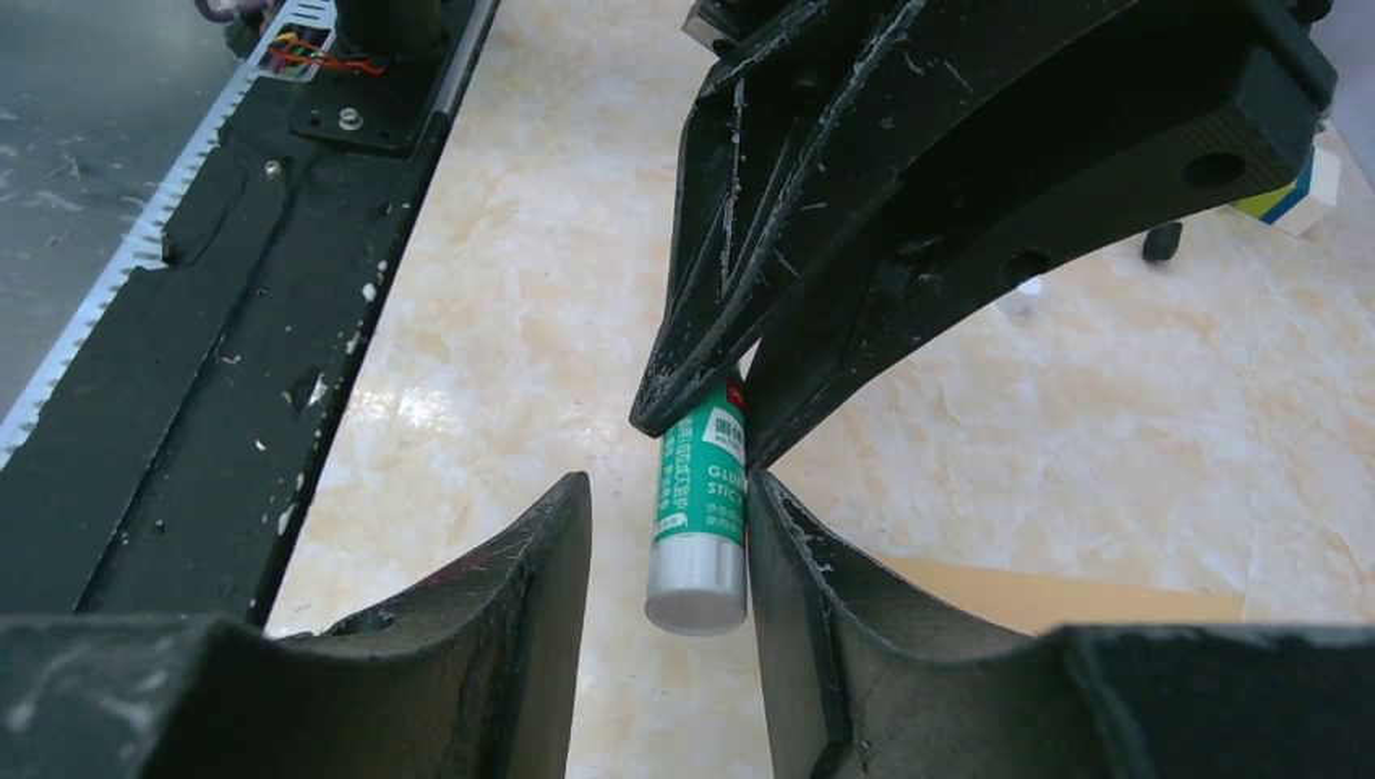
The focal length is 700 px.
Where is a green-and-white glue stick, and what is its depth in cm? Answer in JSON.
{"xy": [699, 596], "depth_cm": 12.6}
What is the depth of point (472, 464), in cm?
32.8
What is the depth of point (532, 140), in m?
0.441
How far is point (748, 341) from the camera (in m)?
0.141
